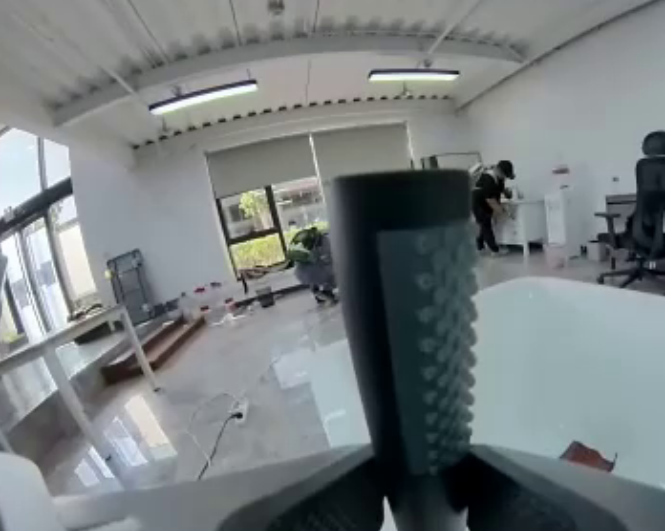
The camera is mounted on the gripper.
**Question:** What is the depth value of point column 211, row 321? Give it in m.
**Answer:** 4.30 m

**Question:** Is the separation between point column 381, row 65 and the camera under 7.4 m?
**Answer:** yes

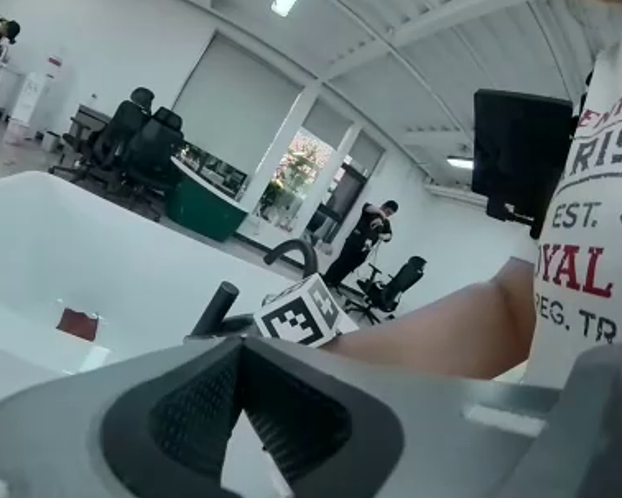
**Question:** What is the depth value of point column 176, row 222? Give it in m.
**Answer:** 2.59 m

**Question:** Is the separation between point column 377, row 28 and the camera under 1 m?
**Answer:** no

